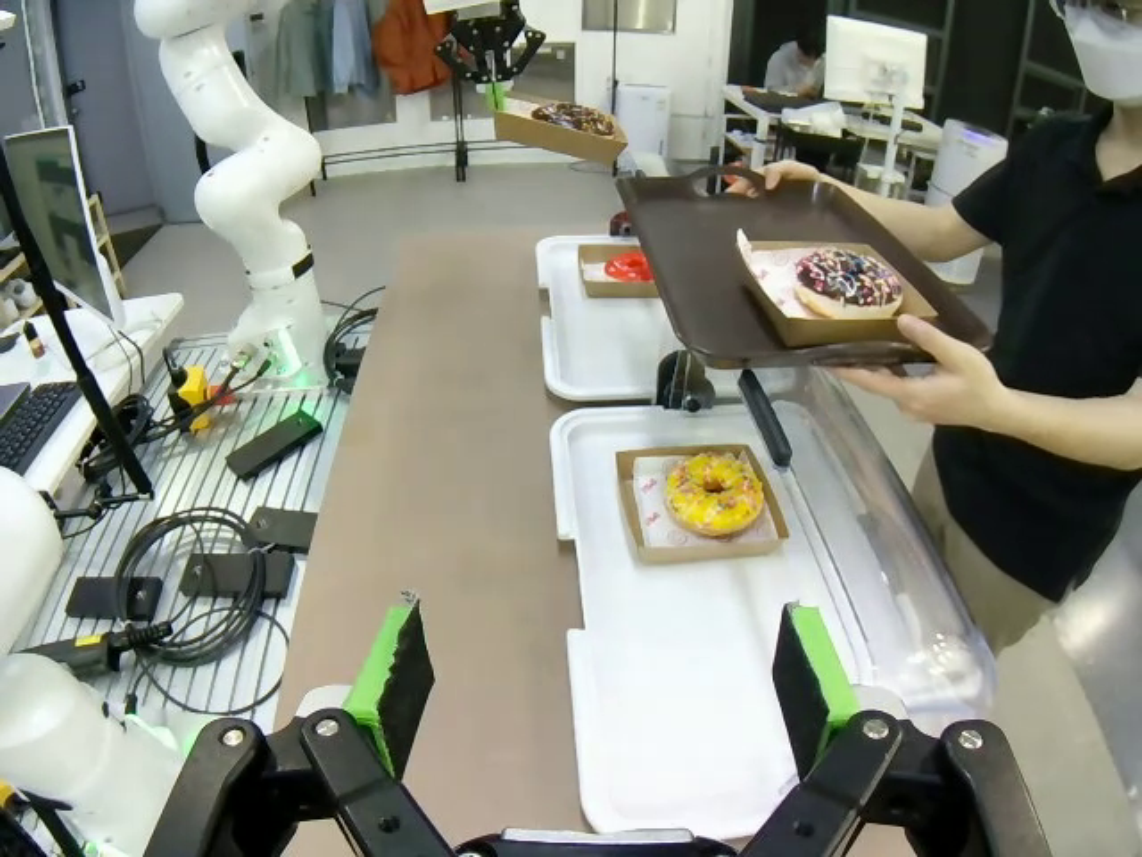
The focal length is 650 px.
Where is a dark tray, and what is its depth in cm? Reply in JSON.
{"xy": [687, 227], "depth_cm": 68.8}
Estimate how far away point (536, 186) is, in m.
3.590
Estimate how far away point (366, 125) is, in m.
3.543
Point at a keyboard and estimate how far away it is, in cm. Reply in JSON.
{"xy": [33, 415], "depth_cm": 82.3}
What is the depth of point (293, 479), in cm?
86.6
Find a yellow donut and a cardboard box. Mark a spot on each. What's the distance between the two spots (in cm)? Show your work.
Yellow donut: at (716, 499), depth ~ 59.6 cm
Cardboard box: at (625, 459), depth ~ 64.4 cm
Difference in the image plane ~ 9.0 cm
Depth difference = 64.4 - 59.6 = 4.8 cm
Straight-line distance = sqrt(difference in the image plane**2 + depth difference**2) = sqrt(9.0**2 + 4.8**2) = 10.2 cm
